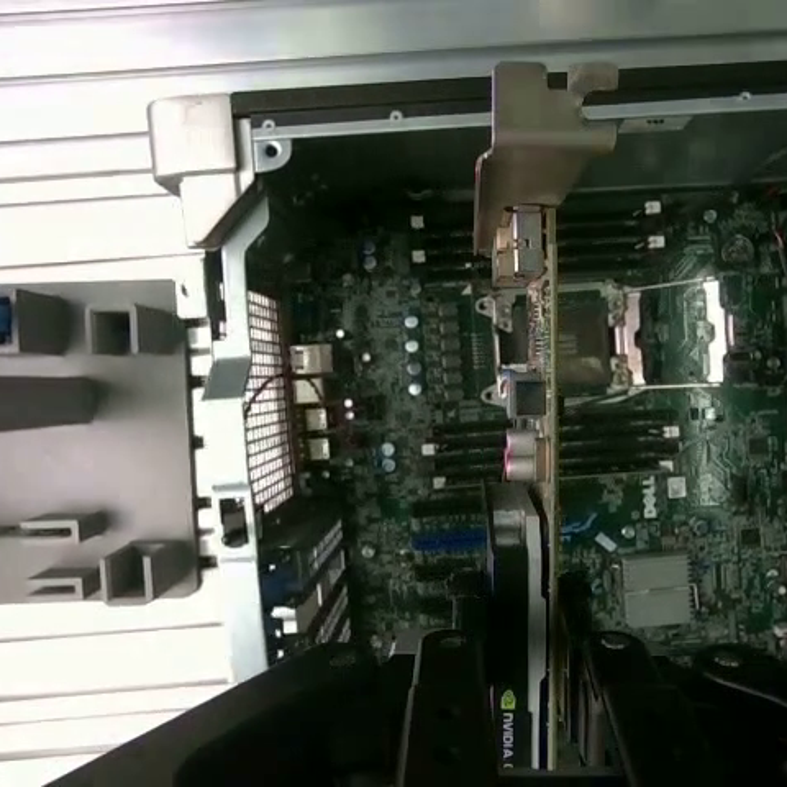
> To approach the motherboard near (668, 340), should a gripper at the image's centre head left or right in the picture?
Right
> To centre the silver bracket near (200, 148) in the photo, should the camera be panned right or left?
Left
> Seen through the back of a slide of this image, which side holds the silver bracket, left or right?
Right
